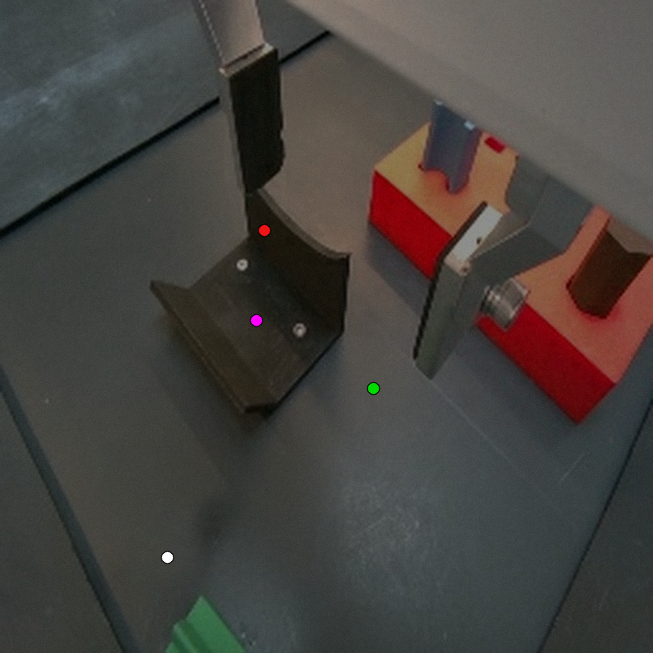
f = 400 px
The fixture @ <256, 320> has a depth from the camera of 13 in.
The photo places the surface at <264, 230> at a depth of 14 in.
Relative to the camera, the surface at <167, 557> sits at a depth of 10 in.
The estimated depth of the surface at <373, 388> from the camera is 13 in.
